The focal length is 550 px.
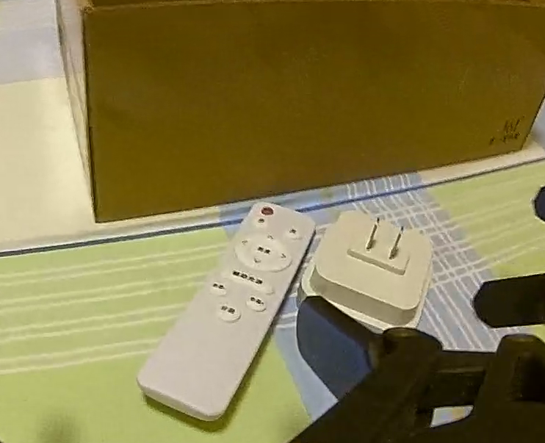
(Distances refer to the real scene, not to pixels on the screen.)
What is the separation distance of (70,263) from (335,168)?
0.167 m

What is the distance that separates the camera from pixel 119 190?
11.17 inches

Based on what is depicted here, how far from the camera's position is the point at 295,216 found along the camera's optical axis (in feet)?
1.044

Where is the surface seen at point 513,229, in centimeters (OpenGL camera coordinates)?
(16.7, -0.9, -35.3)

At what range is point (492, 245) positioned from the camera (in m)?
0.339

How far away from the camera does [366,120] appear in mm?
317

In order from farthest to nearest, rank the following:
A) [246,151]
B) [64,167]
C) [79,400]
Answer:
[64,167] → [246,151] → [79,400]

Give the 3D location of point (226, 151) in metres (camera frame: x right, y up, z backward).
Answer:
(-0.024, 0.037, -0.293)

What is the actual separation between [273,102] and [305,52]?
0.104ft

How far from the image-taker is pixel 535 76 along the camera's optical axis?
35.9 centimetres

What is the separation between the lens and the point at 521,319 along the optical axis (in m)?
0.187

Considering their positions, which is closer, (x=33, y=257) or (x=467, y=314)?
(x=33, y=257)

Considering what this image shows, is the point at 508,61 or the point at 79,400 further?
the point at 508,61

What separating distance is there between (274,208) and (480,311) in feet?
0.494

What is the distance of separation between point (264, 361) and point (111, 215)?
118 millimetres

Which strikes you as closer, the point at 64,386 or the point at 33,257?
the point at 64,386

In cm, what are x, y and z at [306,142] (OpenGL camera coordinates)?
(2.0, 4.4, -31.2)

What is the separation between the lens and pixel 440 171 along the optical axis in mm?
384

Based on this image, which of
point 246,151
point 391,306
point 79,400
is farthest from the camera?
point 246,151

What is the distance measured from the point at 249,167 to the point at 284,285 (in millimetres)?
74

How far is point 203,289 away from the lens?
0.847ft

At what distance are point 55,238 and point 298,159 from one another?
14.5 centimetres

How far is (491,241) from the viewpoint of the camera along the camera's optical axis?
341 millimetres
